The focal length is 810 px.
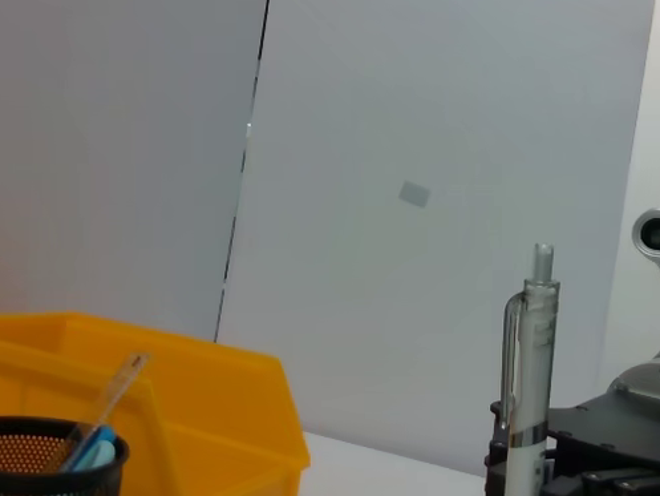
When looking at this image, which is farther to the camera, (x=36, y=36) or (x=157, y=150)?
(x=157, y=150)

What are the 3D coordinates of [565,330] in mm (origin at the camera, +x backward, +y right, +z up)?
(-786, 229, -80)

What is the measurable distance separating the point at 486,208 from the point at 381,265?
12.3 cm

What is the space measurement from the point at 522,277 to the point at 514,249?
0.029m

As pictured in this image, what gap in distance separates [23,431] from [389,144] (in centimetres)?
53.7

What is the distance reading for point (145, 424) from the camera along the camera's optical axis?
42.5cm

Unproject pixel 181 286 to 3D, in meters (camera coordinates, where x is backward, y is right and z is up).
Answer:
(-0.817, -0.149, -0.039)

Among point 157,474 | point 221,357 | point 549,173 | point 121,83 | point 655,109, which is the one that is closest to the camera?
point 157,474

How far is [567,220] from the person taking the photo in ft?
2.580

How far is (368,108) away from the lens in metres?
0.849

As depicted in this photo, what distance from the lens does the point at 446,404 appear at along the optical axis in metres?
0.817

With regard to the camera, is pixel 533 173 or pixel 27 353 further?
pixel 533 173

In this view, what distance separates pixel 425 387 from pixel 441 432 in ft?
0.155

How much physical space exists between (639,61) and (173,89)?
44.5cm

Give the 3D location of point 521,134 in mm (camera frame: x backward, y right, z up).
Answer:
(-802, 191, 113)

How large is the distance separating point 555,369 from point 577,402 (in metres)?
0.036

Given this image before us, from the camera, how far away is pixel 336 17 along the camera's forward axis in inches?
33.95

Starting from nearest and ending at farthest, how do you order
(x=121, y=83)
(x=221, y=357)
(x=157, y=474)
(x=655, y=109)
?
(x=157, y=474) < (x=221, y=357) < (x=121, y=83) < (x=655, y=109)

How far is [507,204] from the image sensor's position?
0.803 meters

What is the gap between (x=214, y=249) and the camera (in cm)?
86.6

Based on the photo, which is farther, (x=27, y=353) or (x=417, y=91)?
(x=417, y=91)

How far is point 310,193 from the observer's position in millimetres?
866

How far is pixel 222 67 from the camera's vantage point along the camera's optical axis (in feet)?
2.698
